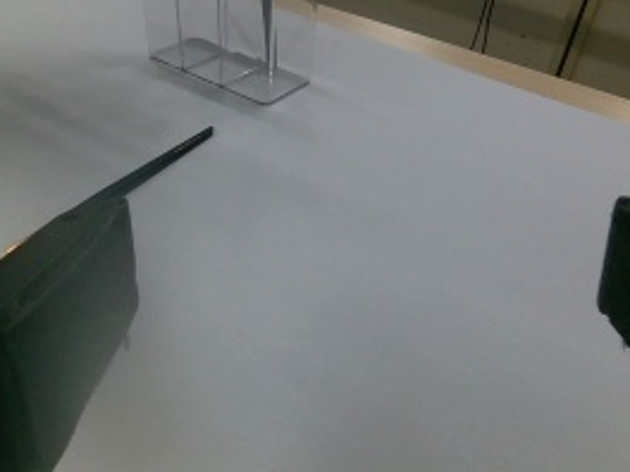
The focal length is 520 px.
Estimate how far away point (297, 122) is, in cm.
35.4
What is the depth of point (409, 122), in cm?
36.4
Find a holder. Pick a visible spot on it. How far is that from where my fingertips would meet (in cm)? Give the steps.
Where the fingertips would meet: pixel (360, 215), depth ≈ 11.2 cm
Holder: pixel (225, 8), depth ≈ 34.4 cm
Ahead = object depth − fingertip depth = 34.4 − 11.2 = 23.2 cm
Right of the fingertips ≈ -7.1 cm
Down from the fingertips ≈ -12.4 cm
Distance = √(ahead² + right² + down²) = √(23.2² + (-7.1)² + (-12.4)²) = 27.2 cm
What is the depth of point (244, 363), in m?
0.20
